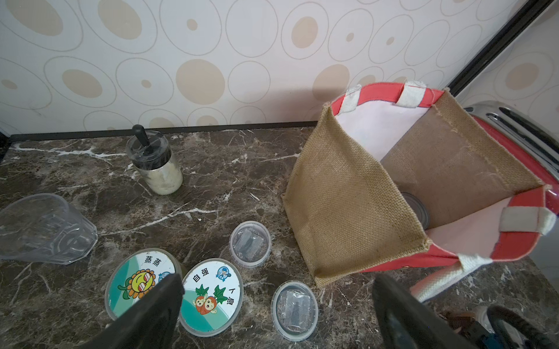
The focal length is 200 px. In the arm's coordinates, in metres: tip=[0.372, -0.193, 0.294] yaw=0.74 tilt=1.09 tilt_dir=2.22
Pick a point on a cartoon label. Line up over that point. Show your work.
Cartoon label: at (150, 265)
Spot straight below the gripper: (247, 309)
Offset right in the picture ~ -0.135 m
Offset up in the picture ~ 0.042 m
Picture right, in the arm's axes = (cos(yaw), sin(yaw)) = (cos(0.74), sin(0.74)) = (0.738, 0.674)
Picture up, in the arm's axes = (-sin(yaw), cos(yaw)) = (-0.674, 0.738)
Move = offset right * picture right + offset up * picture up = -0.135 * (0.738, 0.674) + 0.042 * (-0.674, 0.738) = (-0.128, -0.060) m
Goal = tip + move = (0.372, -0.193) + (-0.128, -0.060) = (0.244, -0.253) m
Length of the move = sqrt((-0.128)**2 + (-0.060)**2) = 0.141 m
Lined up before the move (within 0.02 m)? 0.141 >= 0.02, so no
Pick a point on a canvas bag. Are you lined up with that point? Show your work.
Canvas bag: at (394, 138)
Spot straight below the gripper: (247, 309)
Offset right in the picture ~ 0.272 m
Offset up in the picture ~ 0.274 m
Picture right, in the arm's axes = (cos(yaw), sin(yaw)) = (cos(0.74), sin(0.74)) = (0.738, 0.674)
Picture up, in the arm's axes = (-sin(yaw), cos(yaw)) = (-0.674, 0.738)
Move = offset right * picture right + offset up * picture up = 0.272 * (0.738, 0.674) + 0.274 * (-0.674, 0.738) = (0.016, 0.386) m
Goal = tip + move = (0.372, -0.193) + (0.016, 0.386) = (0.388, 0.193) m
Length of the move = sqrt(0.016**2 + 0.386**2) = 0.386 m
Lined up (within 0.02 m)? 0.386 >= 0.02, so no
